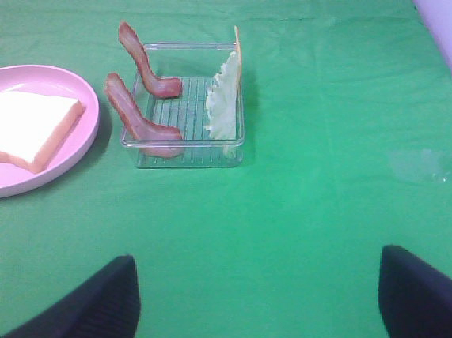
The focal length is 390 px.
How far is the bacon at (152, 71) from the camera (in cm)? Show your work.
True size ≈ 10.3 cm
Edges: (119, 36), (175, 96)
Apparent size = √((175 − 119)² + (96 − 36)²) = 82 px
Depth = focal length × true size / apparent size = 390 × 10.3 / 82 = 49.0 cm
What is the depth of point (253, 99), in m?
0.543
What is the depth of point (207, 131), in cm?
49.8
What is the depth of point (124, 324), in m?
0.106
